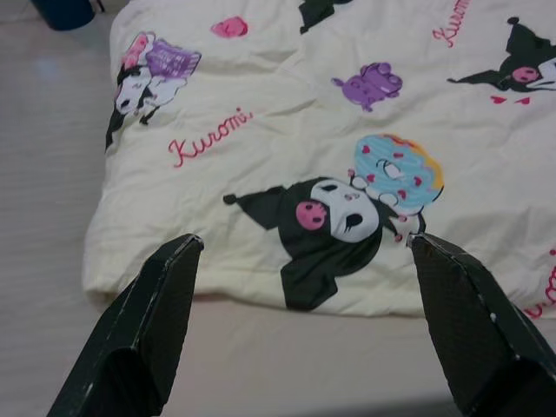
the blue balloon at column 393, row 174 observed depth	48.0 centimeters.
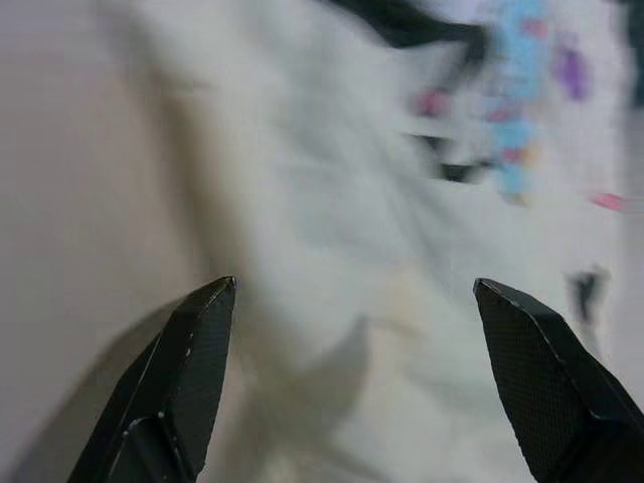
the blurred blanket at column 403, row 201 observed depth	13.7 centimeters.
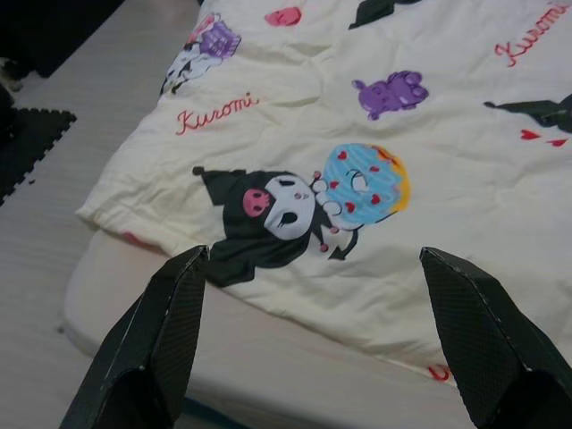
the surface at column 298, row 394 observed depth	39.4 centimeters.
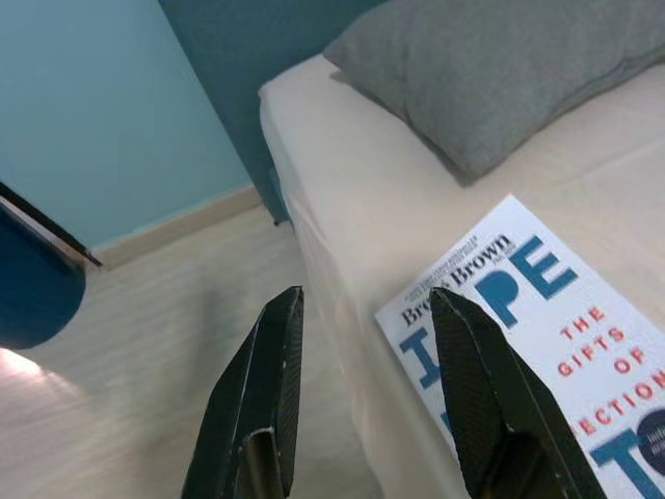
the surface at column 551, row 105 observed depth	39.6 centimeters.
